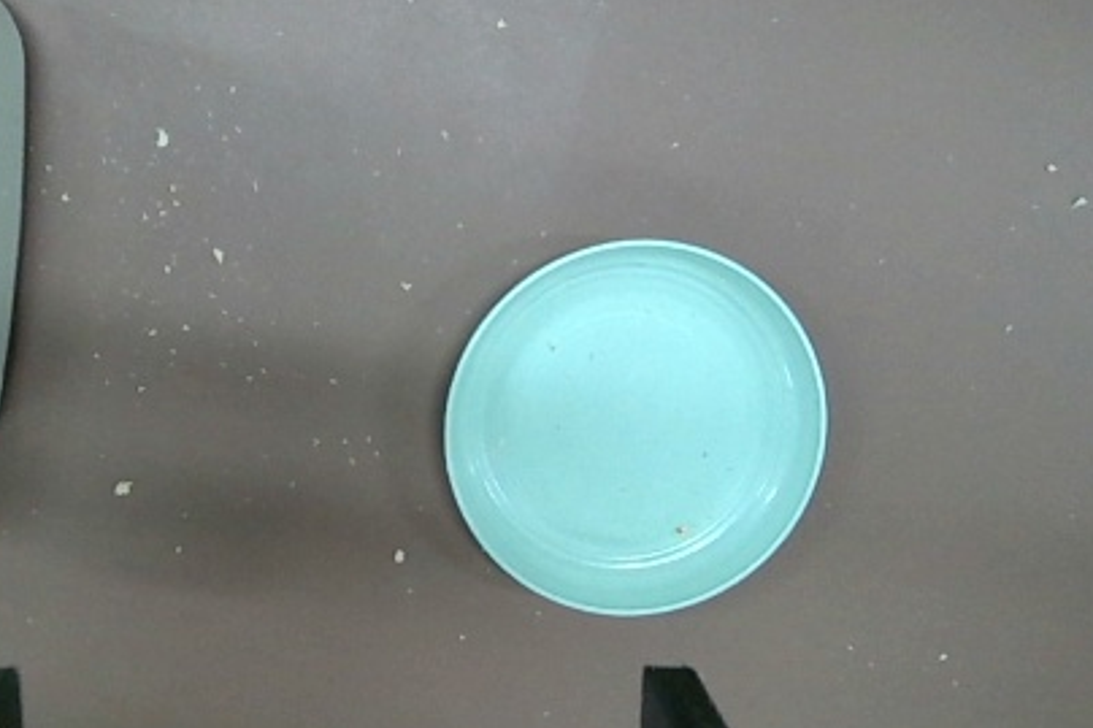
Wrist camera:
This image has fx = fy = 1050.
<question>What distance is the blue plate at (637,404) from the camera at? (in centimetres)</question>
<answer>55.4</answer>
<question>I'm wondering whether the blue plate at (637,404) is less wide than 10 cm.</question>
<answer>No</answer>
